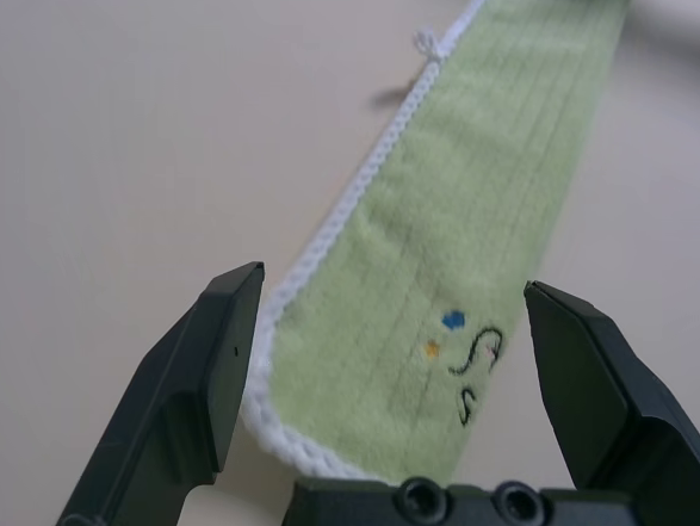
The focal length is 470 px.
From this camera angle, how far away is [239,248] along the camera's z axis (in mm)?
253

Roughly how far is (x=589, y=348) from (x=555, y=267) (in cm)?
17.8

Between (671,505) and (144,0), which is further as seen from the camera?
(144,0)

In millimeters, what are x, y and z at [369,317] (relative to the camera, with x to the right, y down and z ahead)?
(9, 26, 227)

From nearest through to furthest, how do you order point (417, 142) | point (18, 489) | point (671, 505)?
point (671, 505) < point (18, 489) < point (417, 142)

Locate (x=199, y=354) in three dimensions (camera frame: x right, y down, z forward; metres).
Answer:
(-0.027, 0.017, 0.086)

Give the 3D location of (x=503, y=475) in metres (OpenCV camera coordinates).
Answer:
(0.066, 0.091, 0.199)

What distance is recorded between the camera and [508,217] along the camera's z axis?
10.36 inches

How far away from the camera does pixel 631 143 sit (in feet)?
1.022

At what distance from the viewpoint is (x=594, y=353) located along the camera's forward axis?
9.1 centimetres

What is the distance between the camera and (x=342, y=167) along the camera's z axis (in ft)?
0.943

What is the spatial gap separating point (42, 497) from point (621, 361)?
0.209m

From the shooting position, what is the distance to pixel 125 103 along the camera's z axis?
29.9 cm

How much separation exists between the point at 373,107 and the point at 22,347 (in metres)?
0.239

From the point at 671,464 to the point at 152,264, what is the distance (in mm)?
230

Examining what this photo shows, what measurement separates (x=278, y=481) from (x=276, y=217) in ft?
0.444

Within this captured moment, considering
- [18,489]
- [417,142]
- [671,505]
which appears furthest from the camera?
[417,142]

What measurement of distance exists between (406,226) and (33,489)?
199 millimetres

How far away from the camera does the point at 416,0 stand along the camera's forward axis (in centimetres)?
37.2

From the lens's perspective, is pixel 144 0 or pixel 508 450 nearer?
pixel 508 450

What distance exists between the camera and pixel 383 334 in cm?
22.3

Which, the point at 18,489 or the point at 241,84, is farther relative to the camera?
the point at 241,84

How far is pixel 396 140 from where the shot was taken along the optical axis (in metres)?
0.282
